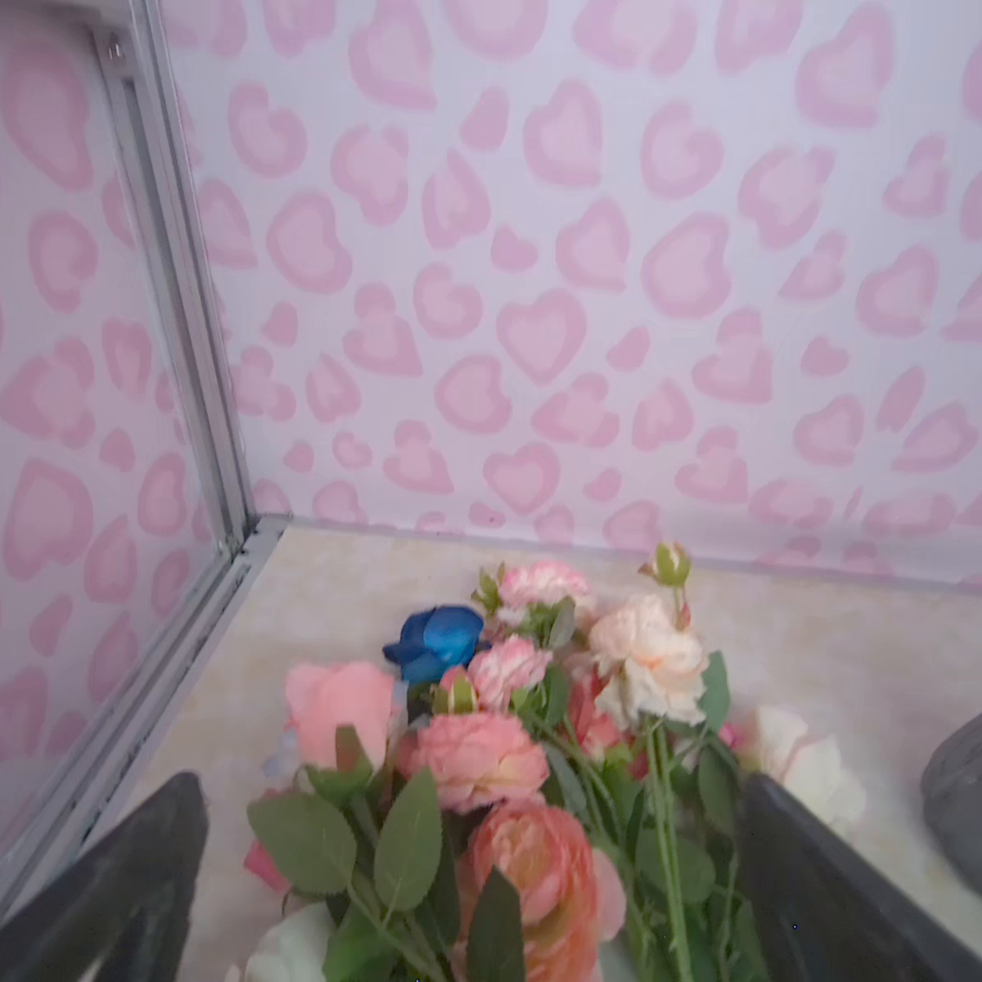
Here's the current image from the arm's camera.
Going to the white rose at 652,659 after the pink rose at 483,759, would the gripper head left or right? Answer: right
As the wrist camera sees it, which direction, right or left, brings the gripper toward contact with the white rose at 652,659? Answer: right
